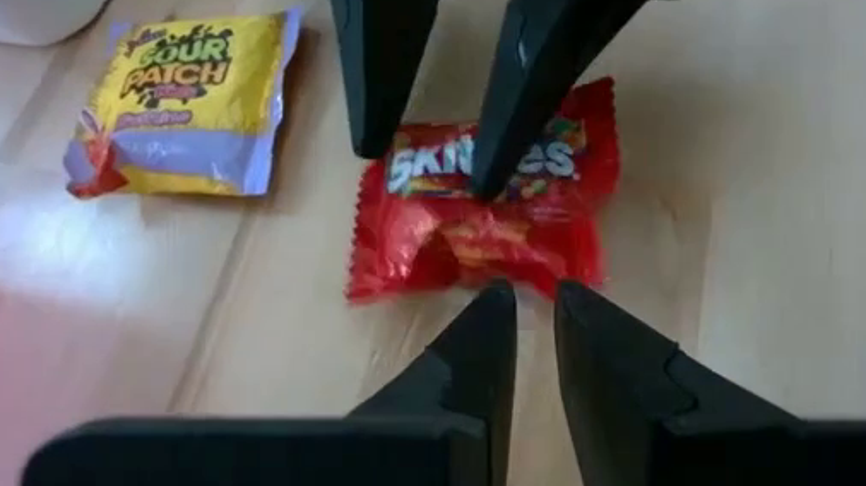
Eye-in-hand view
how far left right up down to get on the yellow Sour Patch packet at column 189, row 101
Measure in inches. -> 4.3 in left, 1.0 in up.
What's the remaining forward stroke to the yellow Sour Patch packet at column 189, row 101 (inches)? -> About 3.5 in.
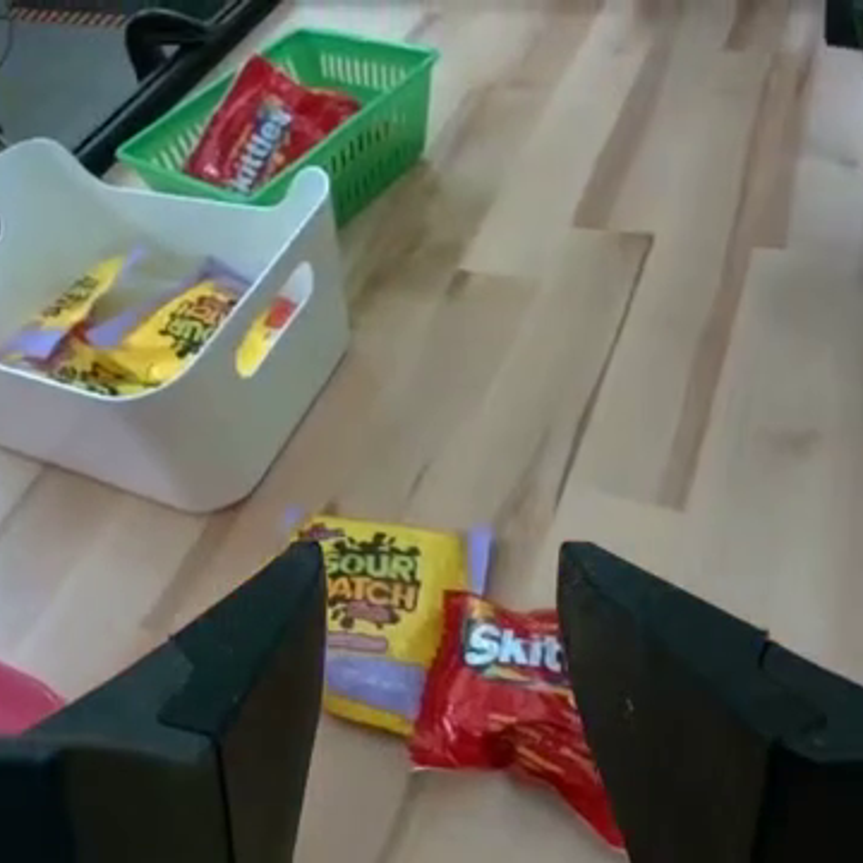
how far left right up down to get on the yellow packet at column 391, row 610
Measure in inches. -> 0.2 in left, 3.5 in down.
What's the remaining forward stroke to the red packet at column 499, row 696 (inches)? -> About 3.8 in.
